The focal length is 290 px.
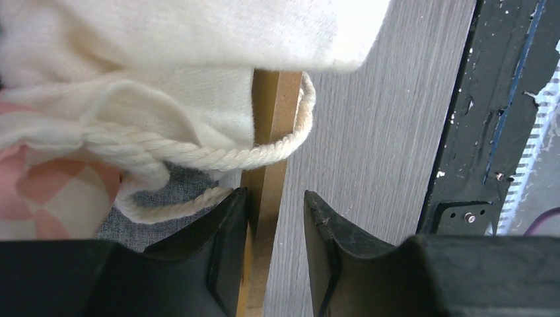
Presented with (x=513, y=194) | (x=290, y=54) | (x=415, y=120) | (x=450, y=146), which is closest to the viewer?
(x=290, y=54)

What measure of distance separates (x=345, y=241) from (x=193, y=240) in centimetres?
4.2

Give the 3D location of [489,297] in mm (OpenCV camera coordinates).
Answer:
(22, 15, 30)

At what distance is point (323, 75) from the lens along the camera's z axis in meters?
0.215

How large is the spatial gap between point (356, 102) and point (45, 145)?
199 mm

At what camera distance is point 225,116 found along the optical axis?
129mm

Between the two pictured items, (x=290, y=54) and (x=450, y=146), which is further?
(x=450, y=146)

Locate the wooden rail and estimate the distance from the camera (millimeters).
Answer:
(267, 172), 122 millimeters

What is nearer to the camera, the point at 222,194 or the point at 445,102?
the point at 222,194

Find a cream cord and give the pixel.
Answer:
[218,155]

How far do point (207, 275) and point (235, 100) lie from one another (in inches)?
3.18

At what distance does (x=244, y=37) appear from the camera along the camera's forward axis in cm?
9.6

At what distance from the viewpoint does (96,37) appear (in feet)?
0.340

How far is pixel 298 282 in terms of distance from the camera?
11.07 inches

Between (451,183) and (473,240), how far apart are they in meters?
0.296

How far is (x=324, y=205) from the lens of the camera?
0.115 m

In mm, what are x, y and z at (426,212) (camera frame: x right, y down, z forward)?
(153, 54, 295)

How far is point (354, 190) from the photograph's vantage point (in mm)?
260

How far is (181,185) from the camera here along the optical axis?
0.659ft
